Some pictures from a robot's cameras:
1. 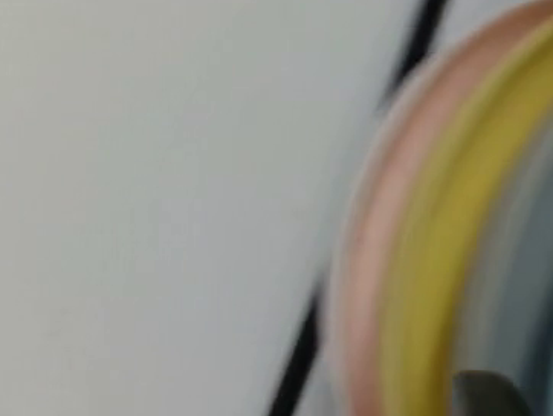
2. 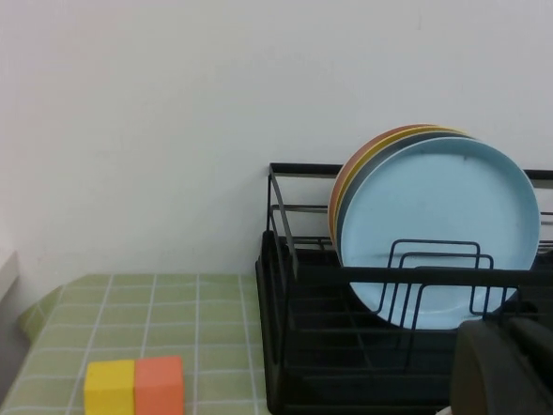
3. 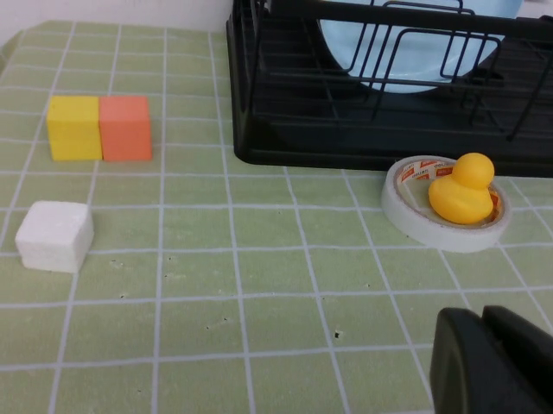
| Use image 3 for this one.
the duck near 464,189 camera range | 41 cm |
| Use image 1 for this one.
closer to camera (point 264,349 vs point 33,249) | Point 33,249 |
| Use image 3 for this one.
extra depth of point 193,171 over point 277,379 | 14 cm |
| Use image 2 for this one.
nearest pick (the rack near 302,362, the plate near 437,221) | The rack |
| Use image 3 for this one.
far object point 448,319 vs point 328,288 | Point 328,288 |
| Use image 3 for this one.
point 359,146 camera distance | 45 cm |
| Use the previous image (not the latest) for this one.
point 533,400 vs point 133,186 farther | Point 133,186 |
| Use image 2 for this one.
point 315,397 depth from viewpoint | 47 cm |
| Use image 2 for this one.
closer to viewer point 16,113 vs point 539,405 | Point 539,405 |
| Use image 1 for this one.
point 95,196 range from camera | 31 cm |
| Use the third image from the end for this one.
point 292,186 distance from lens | 35 cm |
